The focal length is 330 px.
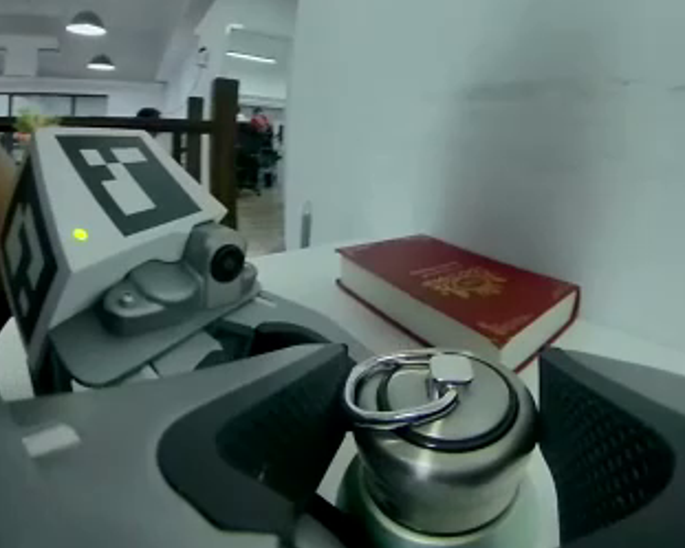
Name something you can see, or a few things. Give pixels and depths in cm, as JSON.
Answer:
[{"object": "steel lid", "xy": [439, 414], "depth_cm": 8.2}]

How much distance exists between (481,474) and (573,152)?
0.371 meters

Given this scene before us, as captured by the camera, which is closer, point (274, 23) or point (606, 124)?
point (606, 124)

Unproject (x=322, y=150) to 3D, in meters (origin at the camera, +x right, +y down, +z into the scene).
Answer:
(-0.057, -0.289, 0.776)

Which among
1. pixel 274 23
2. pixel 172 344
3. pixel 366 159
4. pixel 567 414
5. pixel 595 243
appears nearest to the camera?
pixel 567 414

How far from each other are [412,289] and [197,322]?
251mm

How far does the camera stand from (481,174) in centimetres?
42.0

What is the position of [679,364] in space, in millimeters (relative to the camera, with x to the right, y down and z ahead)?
(327, 118, 234)

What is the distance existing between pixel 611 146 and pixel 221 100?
2.044m

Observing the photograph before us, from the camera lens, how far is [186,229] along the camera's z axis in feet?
0.468

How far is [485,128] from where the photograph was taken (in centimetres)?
39.4

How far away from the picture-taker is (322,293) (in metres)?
0.460

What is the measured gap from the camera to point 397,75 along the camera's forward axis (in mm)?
516

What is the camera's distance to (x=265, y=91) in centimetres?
441.5

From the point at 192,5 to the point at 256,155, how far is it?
7.220ft

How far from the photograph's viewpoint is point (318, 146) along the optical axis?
793 mm

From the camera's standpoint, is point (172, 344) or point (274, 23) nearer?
point (172, 344)

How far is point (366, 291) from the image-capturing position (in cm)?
42.1
